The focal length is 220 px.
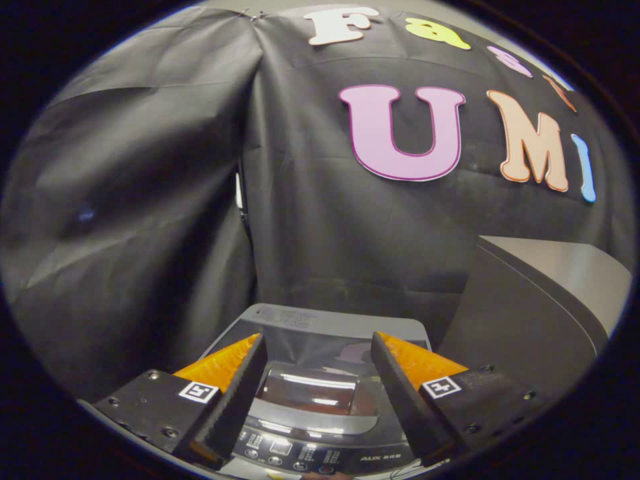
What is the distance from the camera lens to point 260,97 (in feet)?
1.327

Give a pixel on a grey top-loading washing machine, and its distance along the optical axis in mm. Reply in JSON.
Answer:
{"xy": [323, 321], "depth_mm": 384}

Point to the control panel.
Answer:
(291, 457)

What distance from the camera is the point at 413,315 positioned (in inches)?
21.52

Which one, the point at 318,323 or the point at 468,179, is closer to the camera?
the point at 318,323

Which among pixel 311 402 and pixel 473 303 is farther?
pixel 473 303

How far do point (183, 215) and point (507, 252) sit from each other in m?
0.511

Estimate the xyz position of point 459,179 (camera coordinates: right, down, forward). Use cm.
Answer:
(32.6, -16.7, 42.0)

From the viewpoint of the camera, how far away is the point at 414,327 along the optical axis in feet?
1.137

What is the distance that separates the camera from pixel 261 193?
0.461 meters

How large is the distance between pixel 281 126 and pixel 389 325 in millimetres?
557

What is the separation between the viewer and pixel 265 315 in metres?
0.400

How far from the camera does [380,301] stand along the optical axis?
1.869 ft

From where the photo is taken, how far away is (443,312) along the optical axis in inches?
20.31

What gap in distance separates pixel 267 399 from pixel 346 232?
45.1cm

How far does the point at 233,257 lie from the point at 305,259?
0.628 ft

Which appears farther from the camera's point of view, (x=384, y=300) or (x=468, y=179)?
(x=384, y=300)

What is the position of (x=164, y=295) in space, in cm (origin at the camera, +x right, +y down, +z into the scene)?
(-29.4, 11.5, 32.3)

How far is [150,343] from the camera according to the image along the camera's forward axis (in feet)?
0.919
